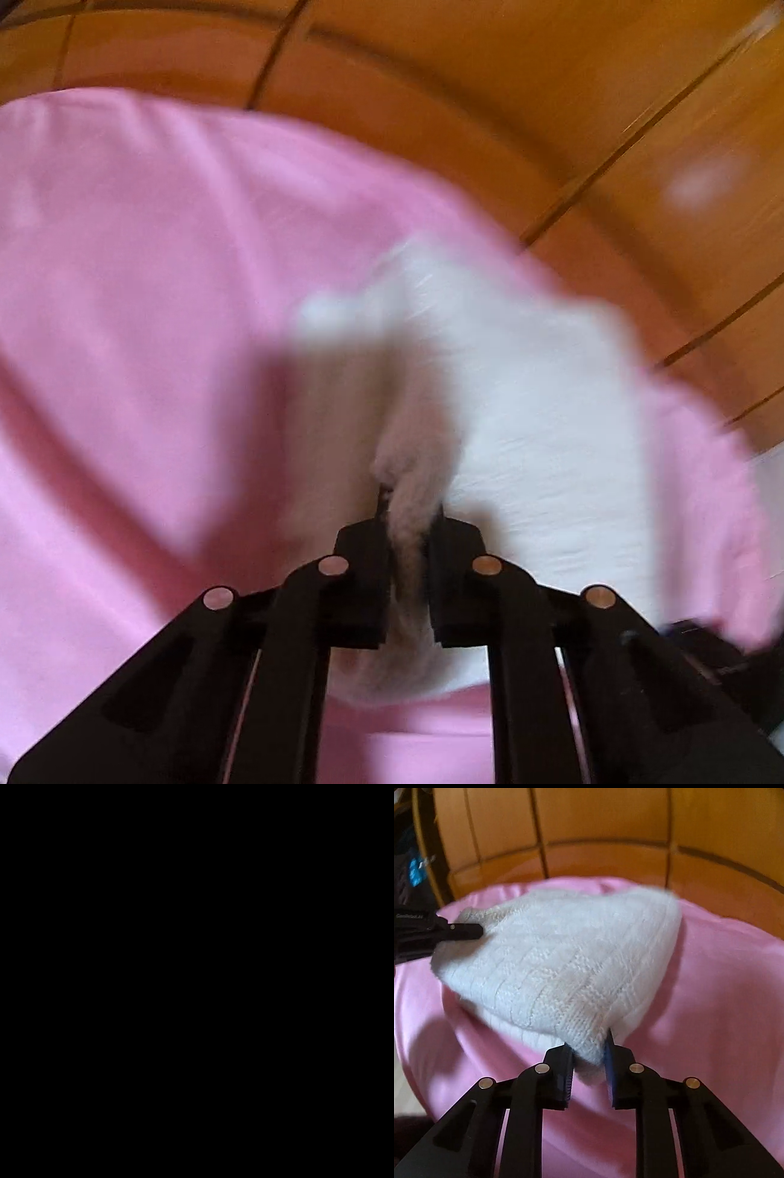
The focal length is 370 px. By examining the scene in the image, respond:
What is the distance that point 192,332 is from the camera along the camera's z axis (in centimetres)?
16.0

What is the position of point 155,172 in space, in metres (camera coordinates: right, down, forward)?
(-0.170, -0.158, 0.189)

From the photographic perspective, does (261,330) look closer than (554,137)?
Yes

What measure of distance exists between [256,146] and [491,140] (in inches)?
10.17

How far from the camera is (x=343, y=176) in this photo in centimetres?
29.5

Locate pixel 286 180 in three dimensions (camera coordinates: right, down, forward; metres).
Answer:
(-0.085, -0.170, 0.252)

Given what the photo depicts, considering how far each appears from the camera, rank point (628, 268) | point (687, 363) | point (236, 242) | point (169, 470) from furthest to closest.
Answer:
1. point (687, 363)
2. point (628, 268)
3. point (236, 242)
4. point (169, 470)

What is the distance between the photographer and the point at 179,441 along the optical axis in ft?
0.442

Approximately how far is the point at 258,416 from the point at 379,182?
10.52 inches

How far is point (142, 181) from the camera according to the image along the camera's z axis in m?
0.181

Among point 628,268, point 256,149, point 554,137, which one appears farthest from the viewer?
point 628,268

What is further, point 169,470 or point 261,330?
point 261,330

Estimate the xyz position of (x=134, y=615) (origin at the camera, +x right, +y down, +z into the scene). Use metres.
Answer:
(-0.090, 0.076, 0.086)

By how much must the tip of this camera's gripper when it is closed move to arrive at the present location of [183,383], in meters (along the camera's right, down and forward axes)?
(-0.097, -0.043, 0.018)

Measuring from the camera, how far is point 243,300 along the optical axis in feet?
0.603

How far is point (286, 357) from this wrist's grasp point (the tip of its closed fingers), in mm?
96

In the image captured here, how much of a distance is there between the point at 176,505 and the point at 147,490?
13mm

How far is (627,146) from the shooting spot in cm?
30.0

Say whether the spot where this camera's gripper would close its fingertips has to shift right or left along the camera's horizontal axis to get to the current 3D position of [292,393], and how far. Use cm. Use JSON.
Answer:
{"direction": "left", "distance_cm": 5.1}

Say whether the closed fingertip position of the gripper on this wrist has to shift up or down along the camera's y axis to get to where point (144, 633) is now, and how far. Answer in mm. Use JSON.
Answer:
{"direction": "down", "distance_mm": 43}

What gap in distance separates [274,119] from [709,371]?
32.94 inches

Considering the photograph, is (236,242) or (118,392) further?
(236,242)

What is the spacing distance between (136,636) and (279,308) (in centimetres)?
17.2

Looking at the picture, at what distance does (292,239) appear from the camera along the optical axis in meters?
0.223

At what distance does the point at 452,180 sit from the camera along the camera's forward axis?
1.280 ft

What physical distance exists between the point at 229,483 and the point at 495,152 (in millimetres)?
426

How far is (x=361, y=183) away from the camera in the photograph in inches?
11.93
